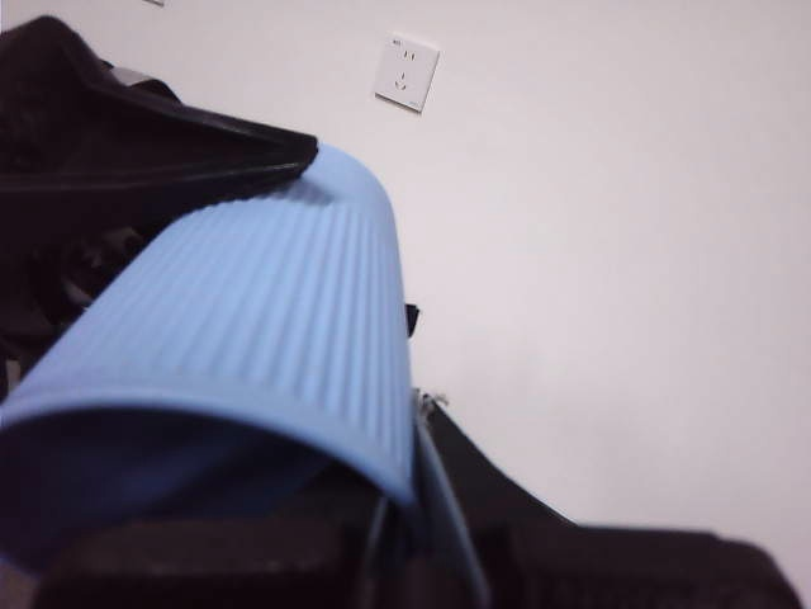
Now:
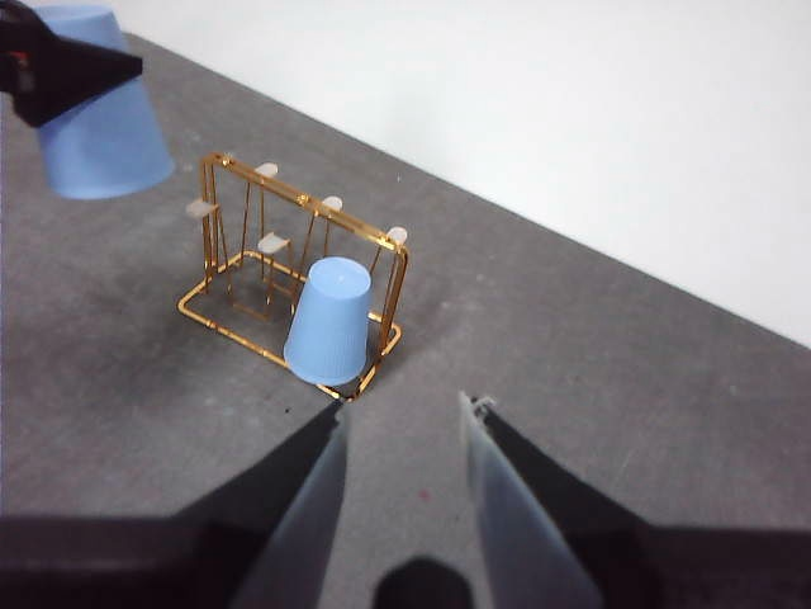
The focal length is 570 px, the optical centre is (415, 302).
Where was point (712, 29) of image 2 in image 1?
[721, 344]
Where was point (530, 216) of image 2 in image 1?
[539, 489]
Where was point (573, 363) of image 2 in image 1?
out of view
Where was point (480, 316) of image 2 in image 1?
out of view
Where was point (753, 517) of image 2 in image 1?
out of view
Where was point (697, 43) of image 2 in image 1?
[706, 354]
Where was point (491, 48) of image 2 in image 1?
[509, 329]
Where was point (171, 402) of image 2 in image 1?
out of view
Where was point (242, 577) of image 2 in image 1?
on the gripper
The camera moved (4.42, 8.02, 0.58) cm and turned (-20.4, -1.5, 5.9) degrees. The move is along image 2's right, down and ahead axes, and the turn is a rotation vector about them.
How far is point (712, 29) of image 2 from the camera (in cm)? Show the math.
Same point in image 1: (721, 344)
Lens distortion: small
With the camera's turn undone = (721, 344) rotated by (20.4, 1.5, -5.9) degrees = (748, 100)
Disparity in y = 100 - 29 = 71 px
Pixels from centre = 100 - 302 = -202 px
Depth = (focal length × move down - pixels from centre × move ahead) / disparity = (570 × 8.02 - (-202) × 0.58) / 71 = (4571.4 - (-117.16)) / 71 = 4688.56 / 71 = 66.0 cm
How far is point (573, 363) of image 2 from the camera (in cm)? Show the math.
Same point in image 1: out of view, so can't triangulate
Estimated depth ≈ 70.4 cm
